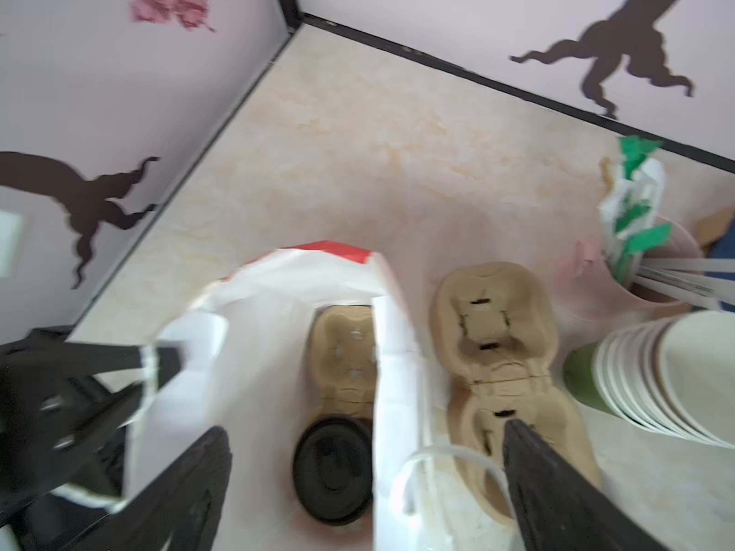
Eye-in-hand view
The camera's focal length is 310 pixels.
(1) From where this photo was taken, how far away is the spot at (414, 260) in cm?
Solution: 46.6 centimetres
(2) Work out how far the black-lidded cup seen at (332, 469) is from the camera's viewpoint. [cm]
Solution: 31.2 centimetres
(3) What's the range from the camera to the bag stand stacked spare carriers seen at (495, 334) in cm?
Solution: 34.3 centimetres
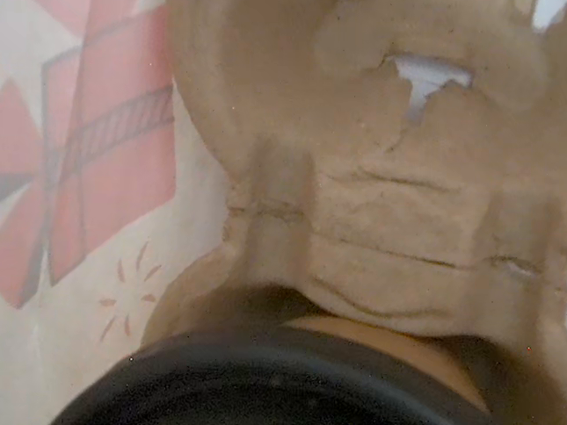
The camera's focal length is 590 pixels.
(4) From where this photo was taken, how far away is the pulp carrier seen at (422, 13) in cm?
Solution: 12.3 centimetres
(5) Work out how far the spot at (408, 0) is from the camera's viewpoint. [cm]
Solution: 12.3 centimetres
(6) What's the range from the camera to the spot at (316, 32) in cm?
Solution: 12.4 centimetres
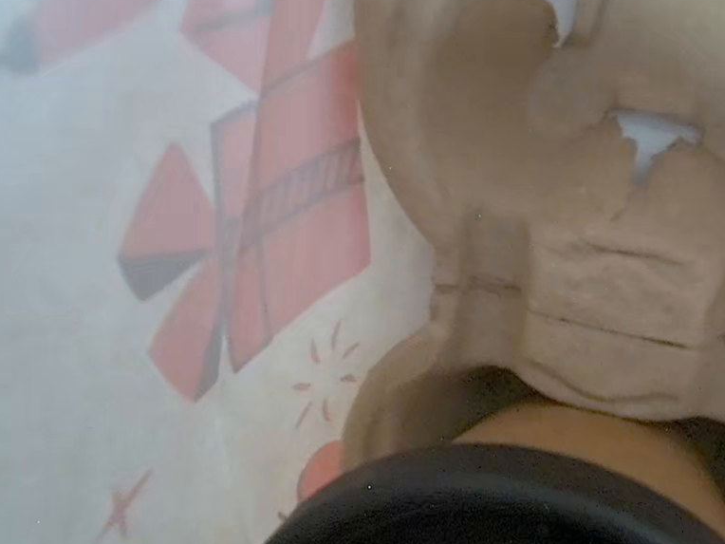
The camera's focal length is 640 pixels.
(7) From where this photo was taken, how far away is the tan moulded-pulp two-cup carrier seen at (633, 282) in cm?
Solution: 10.0 centimetres
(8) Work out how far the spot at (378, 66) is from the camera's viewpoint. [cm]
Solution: 13.2 centimetres
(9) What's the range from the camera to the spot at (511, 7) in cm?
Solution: 11.4 centimetres
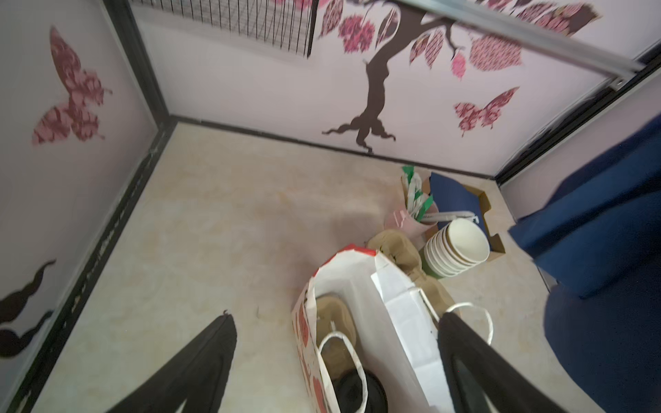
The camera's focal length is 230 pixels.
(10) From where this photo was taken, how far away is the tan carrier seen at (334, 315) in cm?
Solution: 47.1 centimetres
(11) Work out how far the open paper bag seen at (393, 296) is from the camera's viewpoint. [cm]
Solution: 31.4 centimetres
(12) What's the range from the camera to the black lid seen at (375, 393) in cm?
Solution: 35.7 centimetres
